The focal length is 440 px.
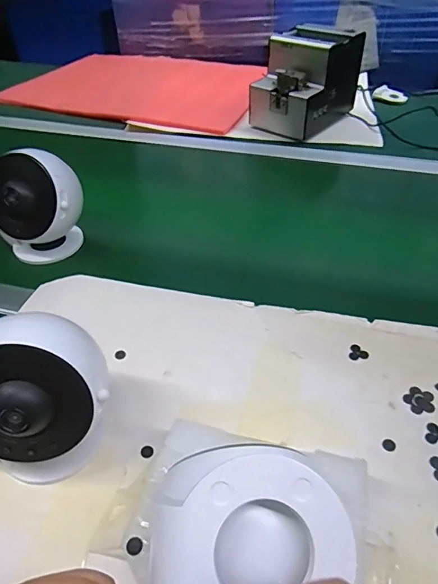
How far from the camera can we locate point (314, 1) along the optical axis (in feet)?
3.322

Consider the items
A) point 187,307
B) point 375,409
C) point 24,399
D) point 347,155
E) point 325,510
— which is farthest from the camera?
point 347,155

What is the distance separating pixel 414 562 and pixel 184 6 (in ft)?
3.944

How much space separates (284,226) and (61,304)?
1034 mm

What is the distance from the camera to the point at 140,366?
1.403 ft

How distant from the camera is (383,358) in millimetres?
423

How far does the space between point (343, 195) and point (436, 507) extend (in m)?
1.154

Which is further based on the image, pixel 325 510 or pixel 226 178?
pixel 226 178

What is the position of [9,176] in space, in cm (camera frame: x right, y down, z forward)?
(-23.6, -13.0, 48.9)

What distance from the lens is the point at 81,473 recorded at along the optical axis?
0.344 meters

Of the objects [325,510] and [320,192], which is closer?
[325,510]

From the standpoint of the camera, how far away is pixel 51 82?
106.6 centimetres

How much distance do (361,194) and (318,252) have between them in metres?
0.230

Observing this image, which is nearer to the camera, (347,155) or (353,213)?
(347,155)

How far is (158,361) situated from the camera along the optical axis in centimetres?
43.1

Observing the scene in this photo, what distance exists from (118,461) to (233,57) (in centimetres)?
108.7

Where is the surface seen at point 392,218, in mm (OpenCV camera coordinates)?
(545, -230, 1365)

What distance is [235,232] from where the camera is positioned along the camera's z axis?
1421 mm

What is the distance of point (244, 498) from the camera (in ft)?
0.678

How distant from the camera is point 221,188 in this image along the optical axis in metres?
1.346

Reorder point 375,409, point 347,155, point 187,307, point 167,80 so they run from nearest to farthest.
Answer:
point 375,409
point 187,307
point 347,155
point 167,80

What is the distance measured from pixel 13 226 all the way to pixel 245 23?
0.870 meters

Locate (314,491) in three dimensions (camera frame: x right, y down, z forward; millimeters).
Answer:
(46, 97, 212)
